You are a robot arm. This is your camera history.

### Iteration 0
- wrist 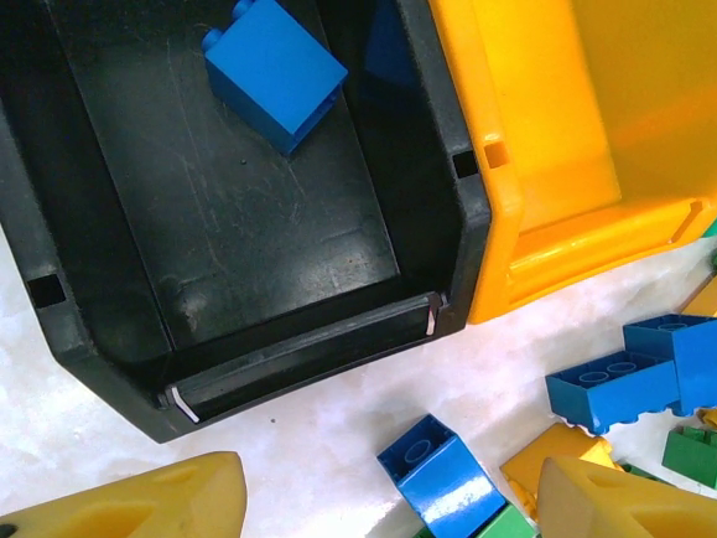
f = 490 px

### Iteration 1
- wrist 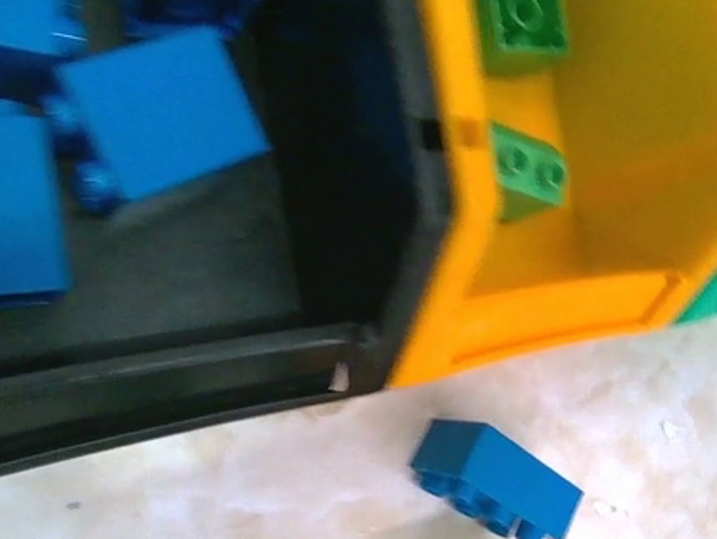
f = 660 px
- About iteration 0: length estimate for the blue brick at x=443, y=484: 5.0 cm.
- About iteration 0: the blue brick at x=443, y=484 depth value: 19.3 cm.
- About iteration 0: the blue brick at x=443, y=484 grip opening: 3.1 cm.
